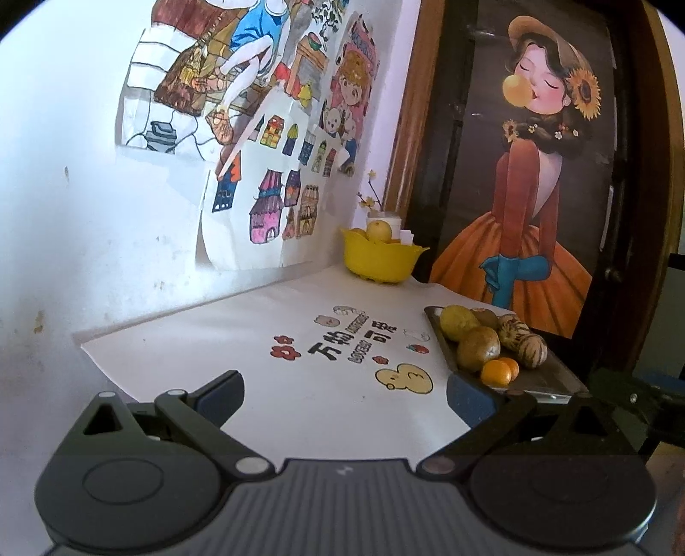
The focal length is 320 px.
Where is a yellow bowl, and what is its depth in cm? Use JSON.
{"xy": [386, 263], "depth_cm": 68.3}
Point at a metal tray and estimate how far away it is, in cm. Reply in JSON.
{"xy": [552, 383], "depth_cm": 34.7}
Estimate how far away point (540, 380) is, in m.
0.353
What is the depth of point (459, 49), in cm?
82.9
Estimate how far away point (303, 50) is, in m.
0.376
